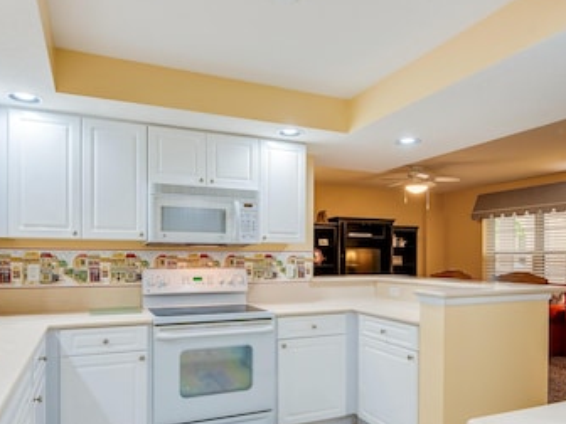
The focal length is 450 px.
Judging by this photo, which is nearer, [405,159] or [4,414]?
[4,414]

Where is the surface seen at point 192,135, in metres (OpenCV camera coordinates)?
(-0.62, -0.51, 3.18)

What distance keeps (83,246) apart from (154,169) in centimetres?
72

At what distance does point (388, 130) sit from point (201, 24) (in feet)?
4.76

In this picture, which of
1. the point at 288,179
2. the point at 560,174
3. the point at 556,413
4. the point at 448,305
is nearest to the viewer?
the point at 556,413

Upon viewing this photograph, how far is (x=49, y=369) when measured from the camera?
2.35 m

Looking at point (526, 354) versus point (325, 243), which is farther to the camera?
point (325, 243)

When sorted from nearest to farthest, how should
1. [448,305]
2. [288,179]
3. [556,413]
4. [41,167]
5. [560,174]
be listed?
1. [556,413]
2. [448,305]
3. [41,167]
4. [288,179]
5. [560,174]

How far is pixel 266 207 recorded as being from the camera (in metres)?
3.36

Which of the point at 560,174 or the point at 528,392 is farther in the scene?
the point at 560,174

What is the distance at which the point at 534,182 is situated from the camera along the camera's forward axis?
6.61m

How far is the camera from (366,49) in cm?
255

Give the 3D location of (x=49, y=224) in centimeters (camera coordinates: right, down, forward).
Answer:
(-143, 9, 280)

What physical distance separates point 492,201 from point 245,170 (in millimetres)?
5102

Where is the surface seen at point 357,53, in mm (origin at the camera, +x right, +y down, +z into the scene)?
(425, -875, 2588)

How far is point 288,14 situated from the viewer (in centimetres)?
223

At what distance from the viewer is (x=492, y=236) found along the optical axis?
22.9ft

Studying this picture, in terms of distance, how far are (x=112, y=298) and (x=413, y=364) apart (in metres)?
2.05

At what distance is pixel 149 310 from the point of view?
3.02 metres

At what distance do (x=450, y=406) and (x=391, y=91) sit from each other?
73.5 inches

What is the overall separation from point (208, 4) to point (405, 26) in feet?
3.13

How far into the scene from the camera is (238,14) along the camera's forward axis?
7.34ft

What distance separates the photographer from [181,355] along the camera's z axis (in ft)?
8.59
